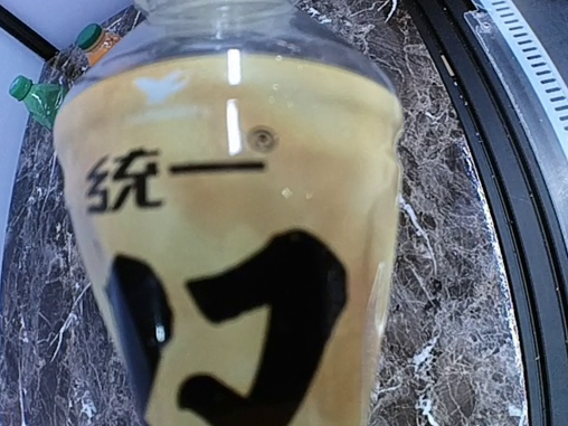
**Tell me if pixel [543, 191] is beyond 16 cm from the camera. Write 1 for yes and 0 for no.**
1

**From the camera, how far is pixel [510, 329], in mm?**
263

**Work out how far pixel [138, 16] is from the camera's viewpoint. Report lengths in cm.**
61

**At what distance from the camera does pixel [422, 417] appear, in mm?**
265

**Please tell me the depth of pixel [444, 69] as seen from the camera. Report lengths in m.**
0.36

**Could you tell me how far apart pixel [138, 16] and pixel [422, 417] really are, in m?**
0.74

